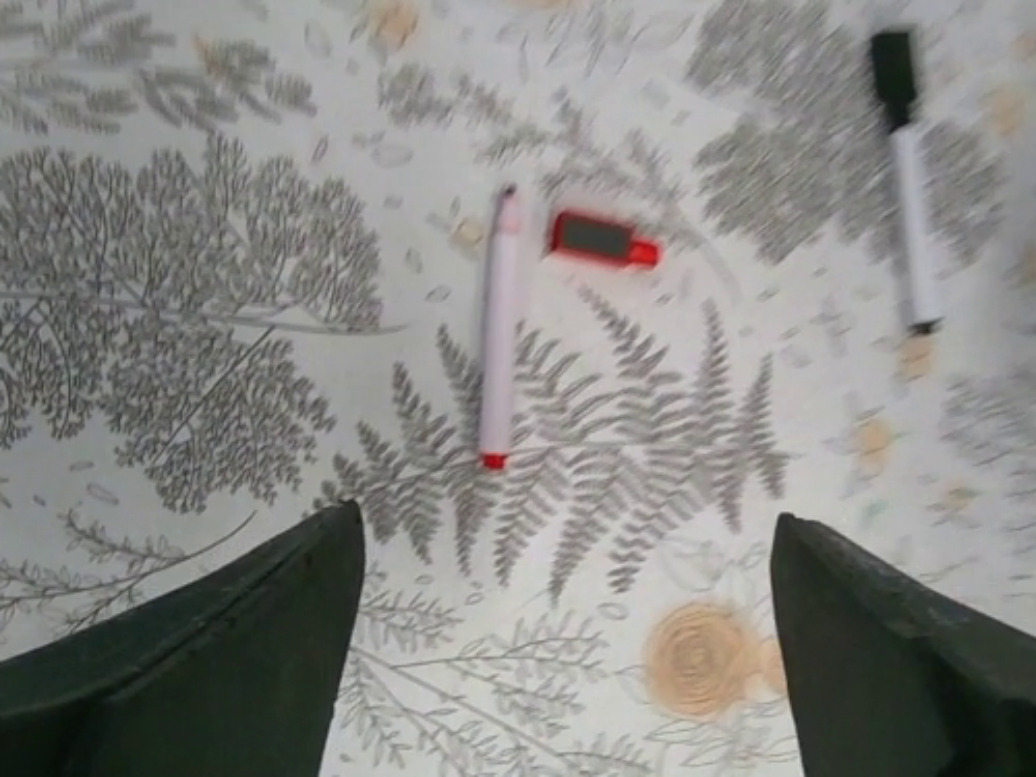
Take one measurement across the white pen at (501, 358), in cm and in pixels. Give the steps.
Actual size ≈ 8.6 cm
Opposite edges: (496, 469), (509, 186)
Size in the image = sqrt((509 - 496)^2 + (469 - 186)^2) = 283 px
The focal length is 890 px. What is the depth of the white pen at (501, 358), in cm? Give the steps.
Depth = focal length * actual size / size in the image = 890 * 8.6 / 283 = 27.0 cm
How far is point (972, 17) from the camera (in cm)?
31.7
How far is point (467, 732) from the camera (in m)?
0.281
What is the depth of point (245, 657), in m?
0.100
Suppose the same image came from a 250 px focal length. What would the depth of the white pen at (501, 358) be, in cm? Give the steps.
Depth = focal length * actual size / size in the image = 250 * 8.6 / 283 = 7.6 cm
